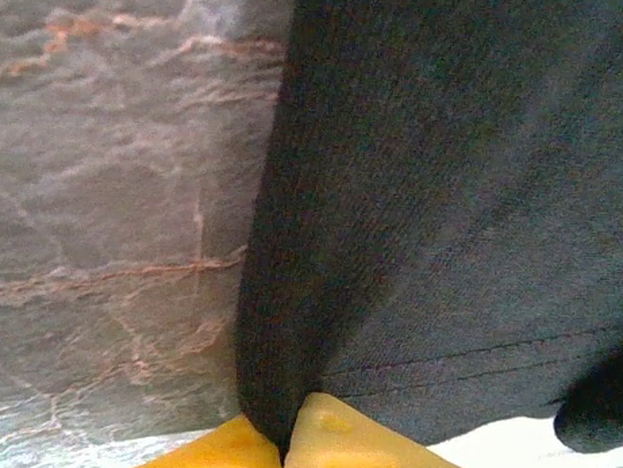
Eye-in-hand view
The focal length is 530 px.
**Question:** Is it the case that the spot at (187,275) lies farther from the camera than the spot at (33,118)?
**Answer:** yes

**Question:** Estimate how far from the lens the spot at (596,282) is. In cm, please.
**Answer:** 10

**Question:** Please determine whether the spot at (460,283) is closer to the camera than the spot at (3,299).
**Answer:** no

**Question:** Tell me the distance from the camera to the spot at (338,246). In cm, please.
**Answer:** 7

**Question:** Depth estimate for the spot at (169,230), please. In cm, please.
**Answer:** 6

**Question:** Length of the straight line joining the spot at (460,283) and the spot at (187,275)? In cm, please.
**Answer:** 4

